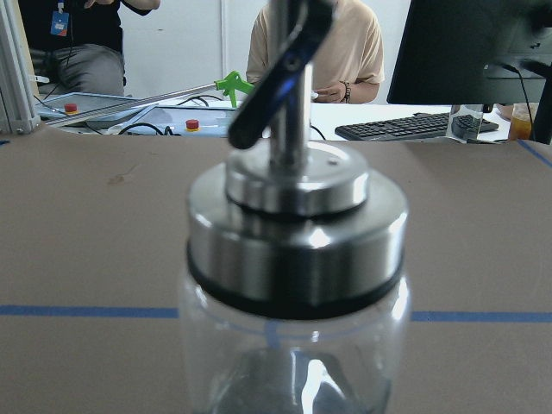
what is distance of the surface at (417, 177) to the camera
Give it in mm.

About 526 mm from the camera.

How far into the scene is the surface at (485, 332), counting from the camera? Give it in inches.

Somewhere near 11.1 in.

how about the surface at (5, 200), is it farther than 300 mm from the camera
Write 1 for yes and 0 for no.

1

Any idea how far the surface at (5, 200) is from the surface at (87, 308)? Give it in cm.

~22.7 cm

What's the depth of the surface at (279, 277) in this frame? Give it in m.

Maybe 0.077 m.

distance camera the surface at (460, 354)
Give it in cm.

Roughly 26.3 cm.

